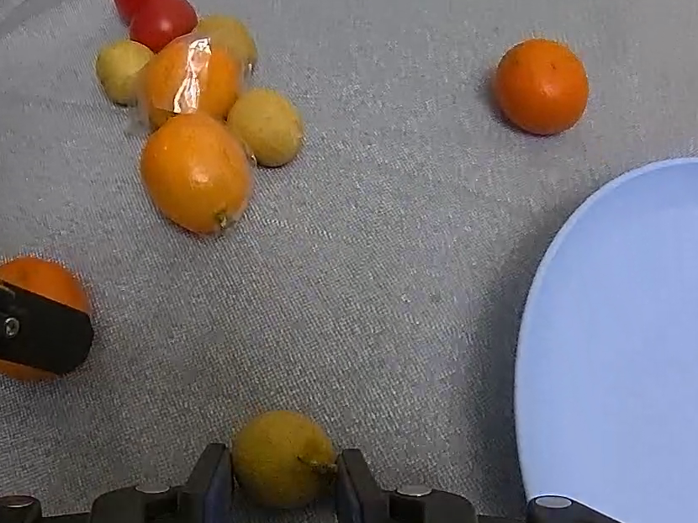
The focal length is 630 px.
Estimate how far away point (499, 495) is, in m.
0.17
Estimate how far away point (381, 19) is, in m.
0.27
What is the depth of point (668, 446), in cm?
16.7
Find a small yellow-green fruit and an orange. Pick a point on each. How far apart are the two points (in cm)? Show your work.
Small yellow-green fruit: at (120, 64), depth ≈ 24.0 cm
Orange: at (195, 166), depth ≈ 20.0 cm
Offset in the image plane ≈ 6.8 cm
Depth offset = 24.0 - 20.0 = 4.0 cm
Total distance = √(offset in the image plane² + depth offset²) = √(6.8² + 4.0²) = 7.9 cm
